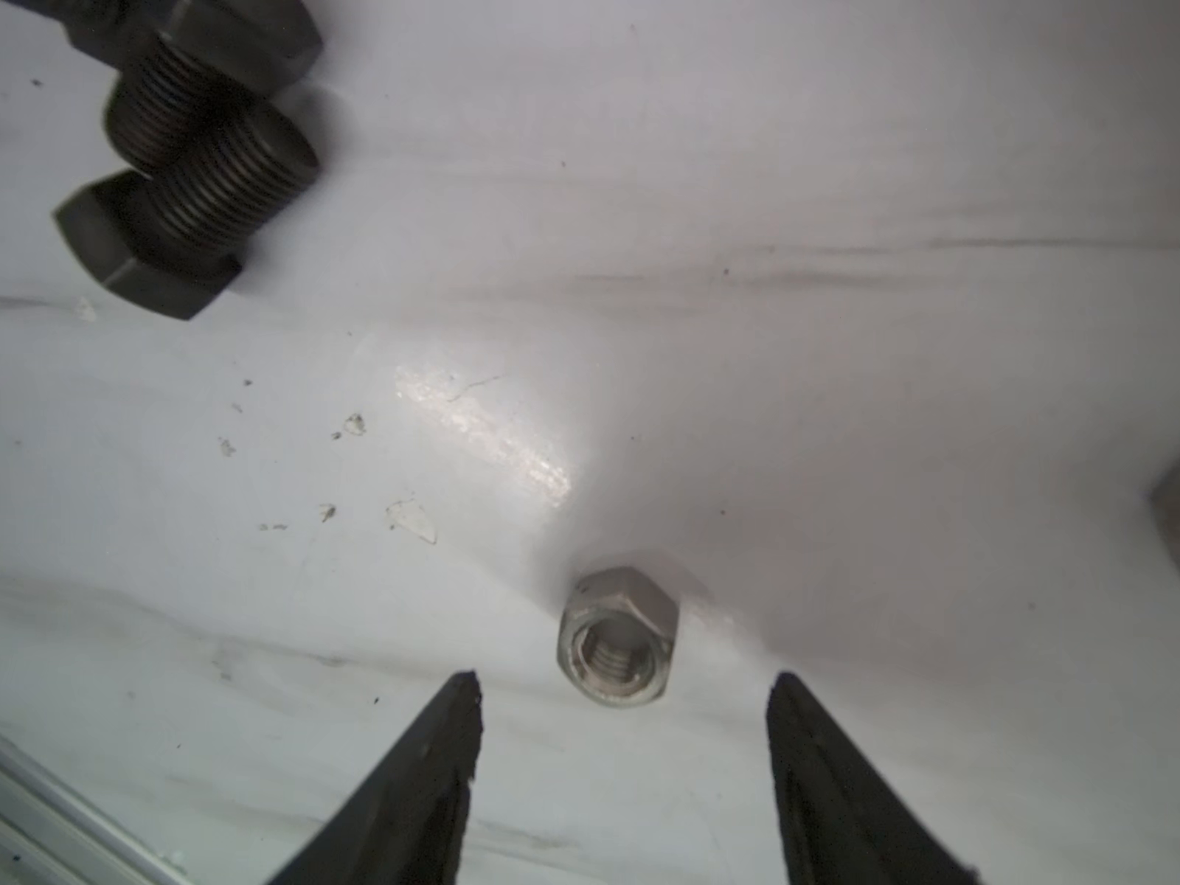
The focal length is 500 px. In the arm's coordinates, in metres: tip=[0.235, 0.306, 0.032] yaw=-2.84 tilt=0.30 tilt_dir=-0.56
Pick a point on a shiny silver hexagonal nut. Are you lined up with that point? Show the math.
Shiny silver hexagonal nut: pixel (619, 613)
Spot straight below the gripper: (634, 685)
Gap right in the image ≈ -0.003 m
Gap up in the image ≈ 0.015 m
Image right, in the arm's axes = (cos(yaw), sin(yaw)) = (cos(-2.84), sin(-2.84)) = (-0.955, -0.297)
Image up, in the arm's axes = (-sin(yaw), cos(yaw)) = (0.297, -0.955)
Move = gap right · image right + gap up · image up = -0.003 · (-0.955, -0.297) + 0.015 · (0.297, -0.955) = (0.007, -0.013) m
Target = tip + move = (0.235, 0.306) + (0.007, -0.013) = (0.242, 0.293) m
Length of the move = √(0.007² + (-0.013)²) = 0.015 m
Lined up (within 0.02 m)? 0.015 < 0.02, so yes
